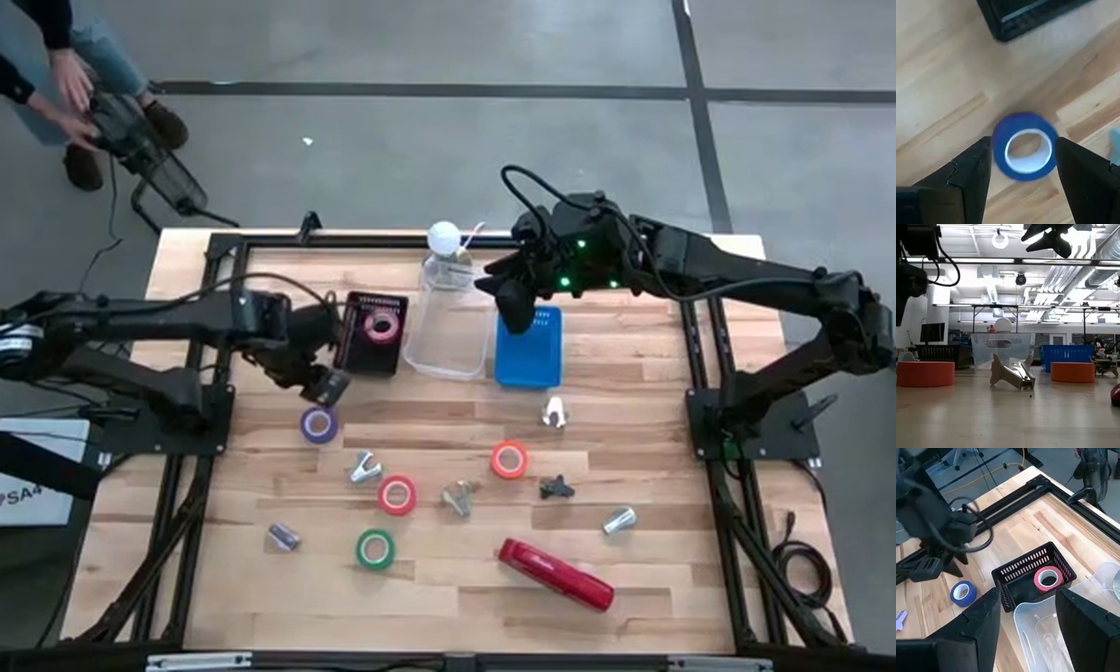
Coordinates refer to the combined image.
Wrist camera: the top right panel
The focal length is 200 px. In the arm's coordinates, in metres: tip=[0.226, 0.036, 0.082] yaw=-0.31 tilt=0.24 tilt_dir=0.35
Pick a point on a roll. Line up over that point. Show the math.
Roll: at (1018, 169)
Where the gripper would land: (1000, 117)
Error right in the picture ~ 0.014 m
Error up in the picture ~ -0.045 m
Picture right, in the arm's axes = (cos(yaw), sin(yaw)) = (cos(-0.31), sin(-0.31)) = (0.952, -0.305)
Picture up, in the arm's axes = (-sin(yaw), cos(yaw)) = (0.305, 0.952)
Move = error right * picture right + error up * picture up = 0.014 * (0.952, -0.305) + (-0.045) * (0.305, 0.952) = (0.000, -0.047) m
Goal = tip + move = (0.226, 0.036) + (0.000, -0.047) = (0.226, -0.011) m
Distance to move = sqrt(0.000**2 + (-0.047)**2) = 0.047 m
Lined up before moving (within 0.02 m)? 0.047 >= 0.02, so no
